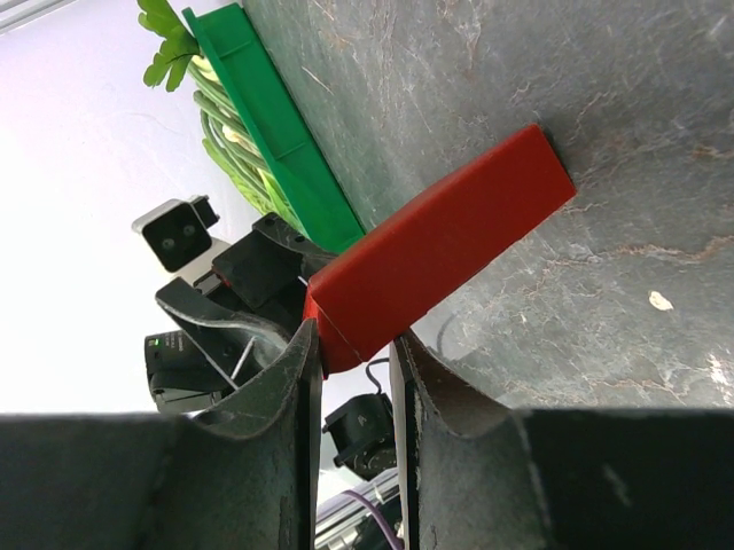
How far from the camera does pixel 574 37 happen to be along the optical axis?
0.102 metres

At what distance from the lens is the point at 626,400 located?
0.168 meters

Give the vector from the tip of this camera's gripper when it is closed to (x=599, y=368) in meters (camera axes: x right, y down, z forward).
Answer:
(0.094, 0.018, 0.025)

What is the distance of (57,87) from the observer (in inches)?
27.85

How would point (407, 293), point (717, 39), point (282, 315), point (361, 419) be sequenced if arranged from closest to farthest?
point (717, 39) → point (407, 293) → point (282, 315) → point (361, 419)

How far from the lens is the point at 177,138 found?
0.745m

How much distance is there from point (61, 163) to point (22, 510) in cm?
85.7

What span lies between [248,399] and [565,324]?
0.142 m

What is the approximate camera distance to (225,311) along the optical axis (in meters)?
0.270

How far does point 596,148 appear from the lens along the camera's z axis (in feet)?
0.373

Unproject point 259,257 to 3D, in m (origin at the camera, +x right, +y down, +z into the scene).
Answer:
(-0.076, -0.013, 0.323)

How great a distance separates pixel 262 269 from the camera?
12.59 inches

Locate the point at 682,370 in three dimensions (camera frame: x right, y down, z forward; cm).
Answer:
(9.2, 2.8, 12.8)

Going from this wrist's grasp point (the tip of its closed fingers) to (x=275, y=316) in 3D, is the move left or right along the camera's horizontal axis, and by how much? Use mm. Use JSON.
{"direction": "left", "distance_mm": 60}

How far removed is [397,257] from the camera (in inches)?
4.89

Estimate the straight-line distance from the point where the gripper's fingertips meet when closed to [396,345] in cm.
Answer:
2.6

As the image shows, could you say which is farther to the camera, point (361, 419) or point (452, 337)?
point (361, 419)

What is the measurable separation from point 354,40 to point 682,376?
207 mm

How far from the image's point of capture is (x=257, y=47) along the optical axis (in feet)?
1.639

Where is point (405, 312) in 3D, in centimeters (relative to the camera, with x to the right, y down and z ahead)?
(1.1, 1.0, 12.6)

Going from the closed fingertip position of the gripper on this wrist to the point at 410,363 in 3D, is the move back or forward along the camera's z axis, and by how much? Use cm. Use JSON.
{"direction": "back", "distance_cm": 4.4}

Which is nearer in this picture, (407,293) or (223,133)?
(407,293)

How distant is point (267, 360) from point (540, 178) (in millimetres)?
189

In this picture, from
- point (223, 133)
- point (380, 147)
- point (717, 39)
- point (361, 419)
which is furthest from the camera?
point (223, 133)

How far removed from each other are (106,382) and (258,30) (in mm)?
630

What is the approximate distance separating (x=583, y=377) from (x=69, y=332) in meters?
0.816

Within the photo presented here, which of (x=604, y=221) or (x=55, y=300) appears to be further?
(x=55, y=300)
